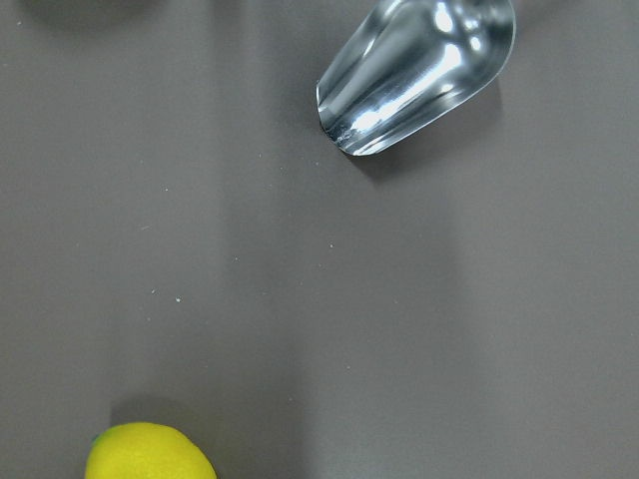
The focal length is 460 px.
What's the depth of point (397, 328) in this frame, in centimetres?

32.5cm

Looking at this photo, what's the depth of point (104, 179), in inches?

13.7in

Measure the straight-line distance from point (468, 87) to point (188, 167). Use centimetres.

21.0cm

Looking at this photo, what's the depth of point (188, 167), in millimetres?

347mm

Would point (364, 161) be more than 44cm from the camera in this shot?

No

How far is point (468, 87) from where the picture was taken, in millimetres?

316mm

